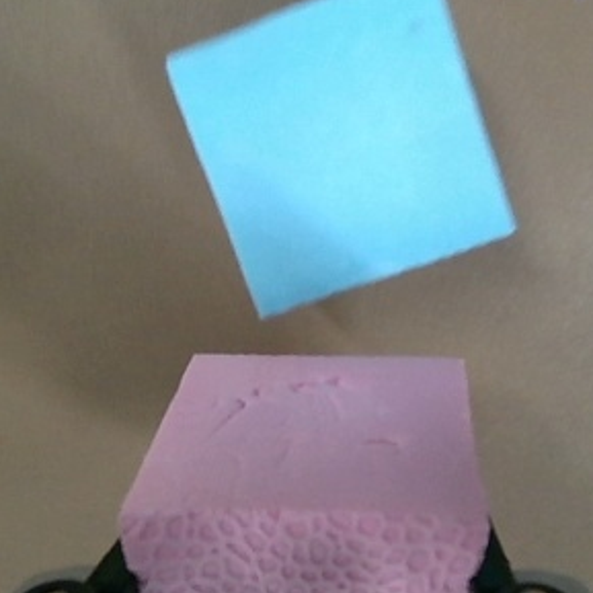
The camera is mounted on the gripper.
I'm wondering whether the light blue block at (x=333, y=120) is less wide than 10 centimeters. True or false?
true
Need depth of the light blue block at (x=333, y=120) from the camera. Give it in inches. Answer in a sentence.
The light blue block at (x=333, y=120) appears at a camera distance of 6.6 inches.
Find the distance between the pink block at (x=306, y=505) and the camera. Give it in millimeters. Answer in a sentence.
The pink block at (x=306, y=505) appears at a camera distance of 128 millimeters.
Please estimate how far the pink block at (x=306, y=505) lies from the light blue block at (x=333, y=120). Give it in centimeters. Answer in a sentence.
The segment joining the pink block at (x=306, y=505) and the light blue block at (x=333, y=120) has a length of 8.0 centimeters.
